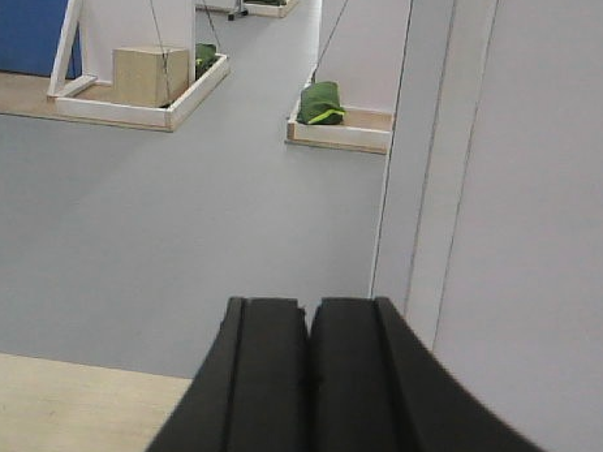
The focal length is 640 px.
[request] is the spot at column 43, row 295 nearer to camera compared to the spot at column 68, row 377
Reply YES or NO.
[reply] NO
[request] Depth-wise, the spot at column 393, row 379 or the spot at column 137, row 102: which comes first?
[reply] the spot at column 393, row 379
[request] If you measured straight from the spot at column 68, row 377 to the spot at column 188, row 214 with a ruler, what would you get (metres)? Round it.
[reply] 0.8 m
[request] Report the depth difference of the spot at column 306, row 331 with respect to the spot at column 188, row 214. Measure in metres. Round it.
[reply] -2.0 m
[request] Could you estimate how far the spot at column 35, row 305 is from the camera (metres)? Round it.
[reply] 1.6 m
